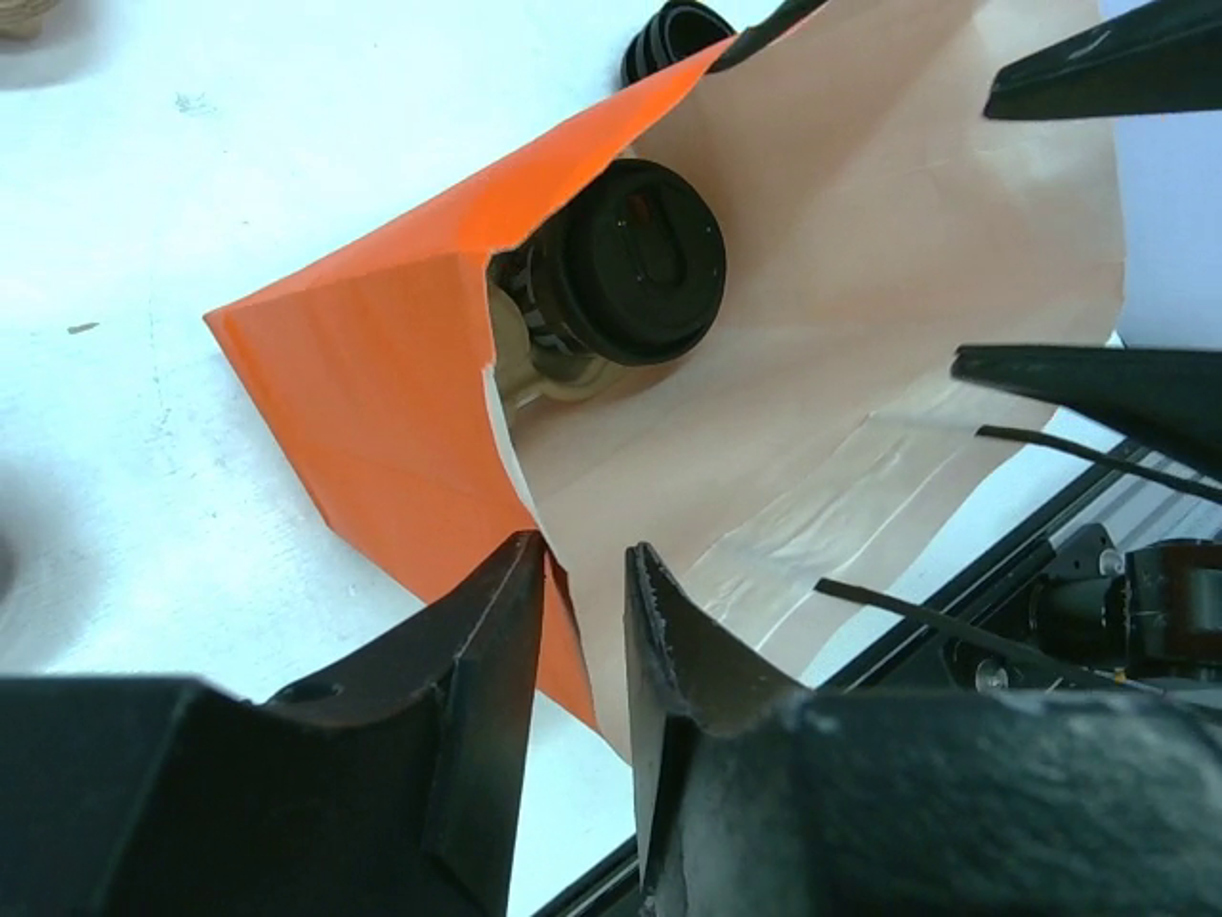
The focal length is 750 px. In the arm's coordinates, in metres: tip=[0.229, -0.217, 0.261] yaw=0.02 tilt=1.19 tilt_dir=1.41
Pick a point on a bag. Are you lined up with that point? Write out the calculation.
Bag: pixel (902, 228)
Where the gripper would land if lowered straight down: (396, 619)
Error right in the picture ~ 0.145 m
Error up in the picture ~ 0.139 m
Picture right, in the arm's axes = (cos(yaw), sin(yaw)) = (cos(0.02), sin(0.02)) = (1.000, 0.020)
Picture up, in the arm's axes = (-sin(yaw), cos(yaw)) = (-0.020, 1.000)
Move = error right * picture right + error up * picture up = 0.145 * (1.000, 0.020) + 0.139 * (-0.020, 1.000) = (0.142, 0.142) m
Target = tip + move = (0.229, -0.217) + (0.142, 0.142) = (0.371, -0.075) m
Length of the move = sqrt(0.142**2 + 0.142**2) = 0.201 m
Lined up (within 0.02 m)? 0.201 >= 0.02, so no
